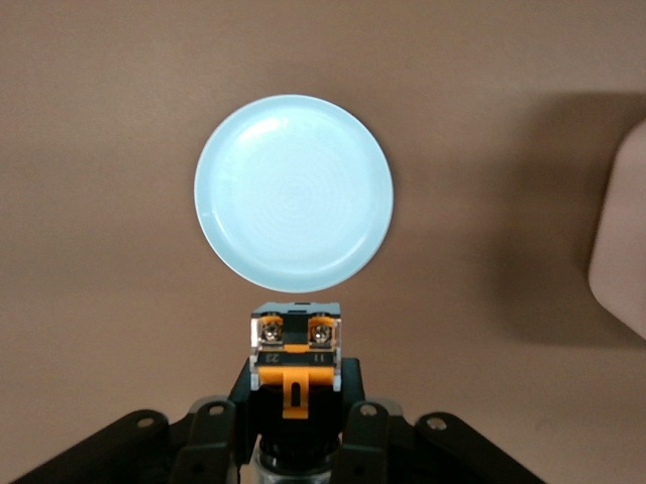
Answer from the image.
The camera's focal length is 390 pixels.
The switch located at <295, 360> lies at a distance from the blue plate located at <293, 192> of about 26.2 centimetres.
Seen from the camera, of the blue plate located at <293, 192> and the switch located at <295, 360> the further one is the blue plate.
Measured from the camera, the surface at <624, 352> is 42.4 centimetres away.
